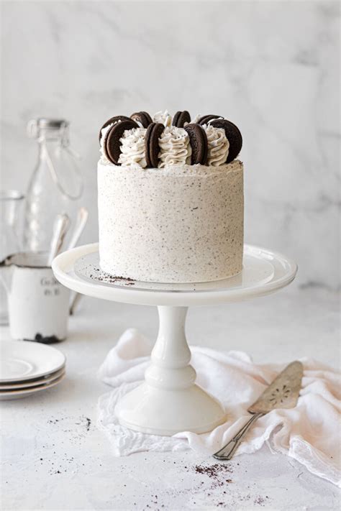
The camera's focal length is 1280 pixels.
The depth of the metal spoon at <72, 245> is 171.5 centimeters.
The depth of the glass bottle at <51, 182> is 179.5 centimeters.
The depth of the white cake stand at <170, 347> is 139.4 centimeters.
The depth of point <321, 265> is 199.5 centimeters.
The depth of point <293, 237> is 198.7 centimeters.
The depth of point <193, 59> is 192.7 centimeters.
